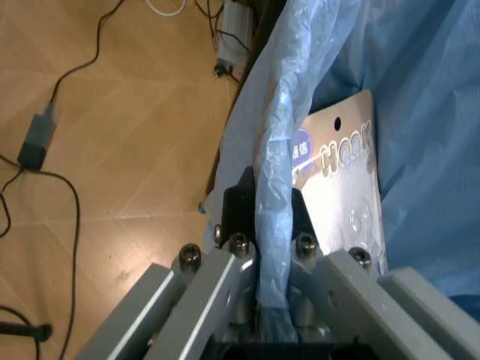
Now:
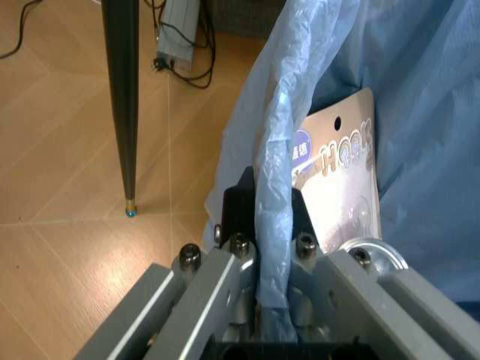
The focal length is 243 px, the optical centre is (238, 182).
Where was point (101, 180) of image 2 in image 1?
[175, 179]
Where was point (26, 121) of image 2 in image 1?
[107, 124]
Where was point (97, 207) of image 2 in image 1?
[173, 204]
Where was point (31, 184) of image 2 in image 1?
[115, 182]
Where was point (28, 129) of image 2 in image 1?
[109, 131]
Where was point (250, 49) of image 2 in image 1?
hidden
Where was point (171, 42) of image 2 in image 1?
[230, 49]
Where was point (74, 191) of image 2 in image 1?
[152, 189]
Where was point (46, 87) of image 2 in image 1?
[121, 92]
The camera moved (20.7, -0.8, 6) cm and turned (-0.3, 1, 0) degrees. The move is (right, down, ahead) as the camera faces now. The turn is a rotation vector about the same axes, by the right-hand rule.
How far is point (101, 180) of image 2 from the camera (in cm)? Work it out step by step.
In image 1: (175, 179)
Lens distortion: small
Without the rotation = (175, 179) rotated by (0.3, -1, 0) degrees = (170, 178)
Disparity in x = 170 − 101 = 69 px
Pixels from centre = 170 − 238 = -68 px
Depth = (focal length × move right − pixels from centre × move ahead) / disparity = (243 × 20.7 − (-68) × 6) / 69 = (5030.1 − (-408)) / 69 = 5438.1 / 69 = 78.8 cm
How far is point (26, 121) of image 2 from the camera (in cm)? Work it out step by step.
In image 1: (107, 124)
Lens distortion: small, but non-square pixels can throw off triangulation
Depth by eye ≈ 76.2 cm
